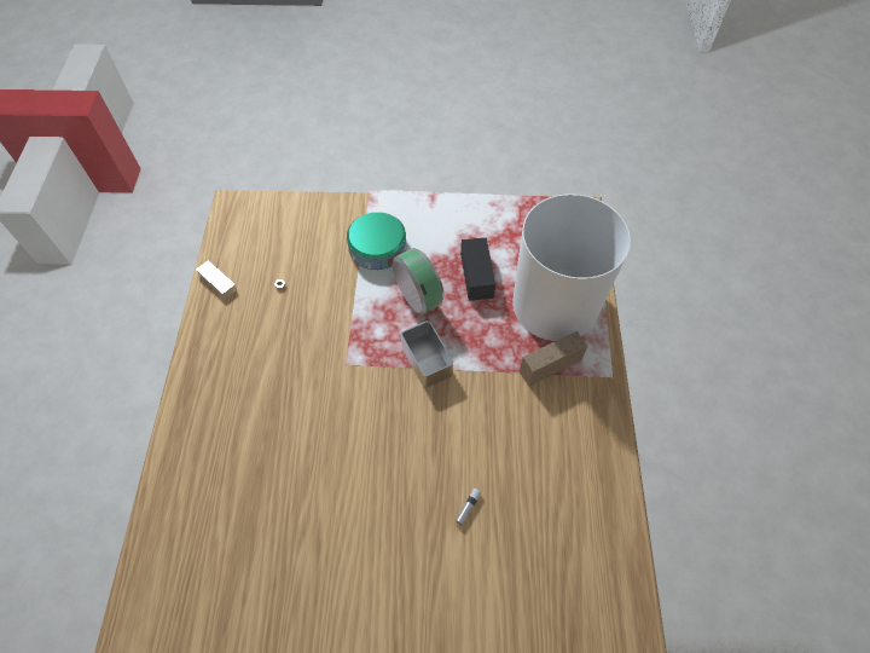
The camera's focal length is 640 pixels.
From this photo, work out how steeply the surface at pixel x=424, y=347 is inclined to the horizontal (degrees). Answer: about 0°
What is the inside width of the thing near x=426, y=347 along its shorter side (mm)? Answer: about 40 millimeters
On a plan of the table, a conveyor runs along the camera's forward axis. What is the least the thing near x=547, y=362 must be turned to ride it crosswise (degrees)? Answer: about 27°
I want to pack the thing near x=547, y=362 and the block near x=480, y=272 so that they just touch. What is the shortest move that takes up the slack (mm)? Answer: about 115 millimeters
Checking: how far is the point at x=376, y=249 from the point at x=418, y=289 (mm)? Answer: about 116 millimeters
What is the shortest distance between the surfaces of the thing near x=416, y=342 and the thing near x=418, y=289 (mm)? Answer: about 15 millimeters
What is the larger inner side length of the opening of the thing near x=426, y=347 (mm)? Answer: about 69 millimeters
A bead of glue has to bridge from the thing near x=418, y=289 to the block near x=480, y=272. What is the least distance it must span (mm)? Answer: about 40 millimeters
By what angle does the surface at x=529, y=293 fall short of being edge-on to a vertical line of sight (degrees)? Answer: about 2°
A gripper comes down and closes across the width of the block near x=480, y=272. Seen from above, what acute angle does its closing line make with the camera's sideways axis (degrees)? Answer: about 7°
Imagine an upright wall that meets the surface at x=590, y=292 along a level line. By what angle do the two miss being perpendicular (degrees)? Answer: about 88°
